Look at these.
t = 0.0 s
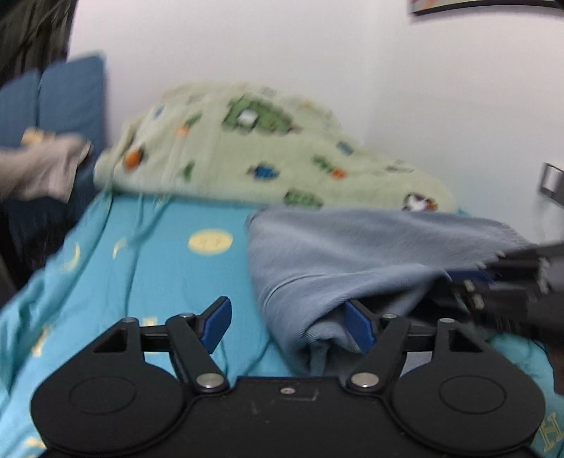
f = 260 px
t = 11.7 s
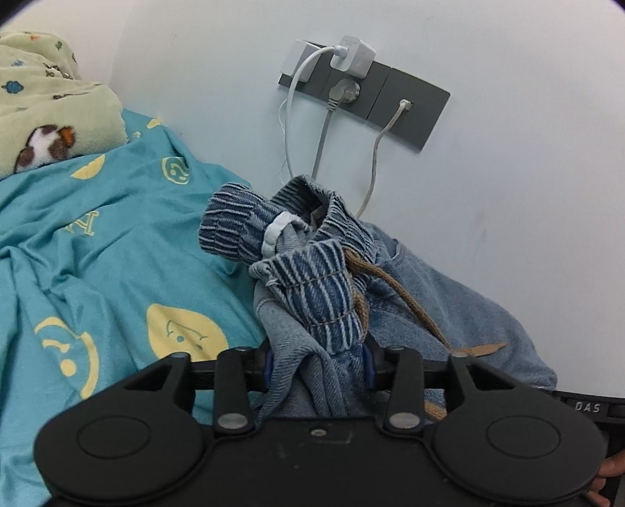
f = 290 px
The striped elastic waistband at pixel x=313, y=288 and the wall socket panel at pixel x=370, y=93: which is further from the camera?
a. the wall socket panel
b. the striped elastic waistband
a.
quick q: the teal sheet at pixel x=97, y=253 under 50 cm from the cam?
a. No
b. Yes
b.
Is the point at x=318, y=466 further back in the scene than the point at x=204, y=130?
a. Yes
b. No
b.
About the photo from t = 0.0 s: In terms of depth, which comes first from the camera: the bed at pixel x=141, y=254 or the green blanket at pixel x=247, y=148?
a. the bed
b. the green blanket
a.
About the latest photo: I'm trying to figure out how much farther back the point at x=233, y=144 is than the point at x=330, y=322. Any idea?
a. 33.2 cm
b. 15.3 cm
a.
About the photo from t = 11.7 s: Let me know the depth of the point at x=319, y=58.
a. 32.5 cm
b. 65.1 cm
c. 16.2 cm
a.
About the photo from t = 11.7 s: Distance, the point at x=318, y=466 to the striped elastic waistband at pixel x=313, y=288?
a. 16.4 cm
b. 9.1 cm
b.
